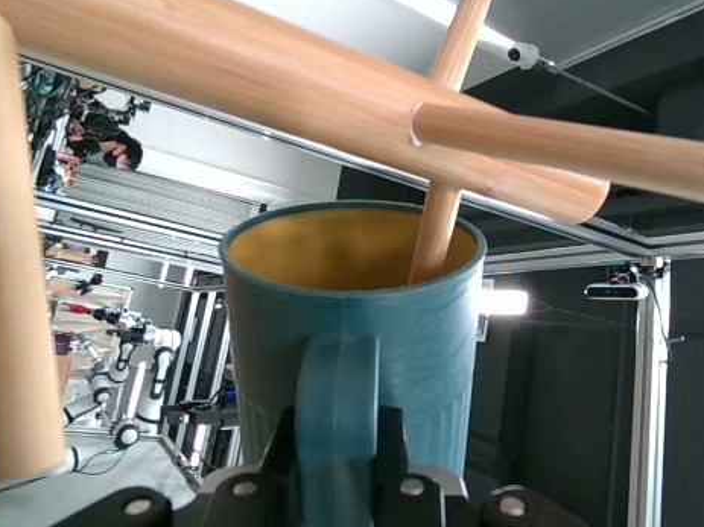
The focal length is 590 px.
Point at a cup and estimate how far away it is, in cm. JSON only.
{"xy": [338, 340], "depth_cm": 13.5}
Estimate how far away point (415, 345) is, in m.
0.142
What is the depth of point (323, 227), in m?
0.197
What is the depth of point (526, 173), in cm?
15.4
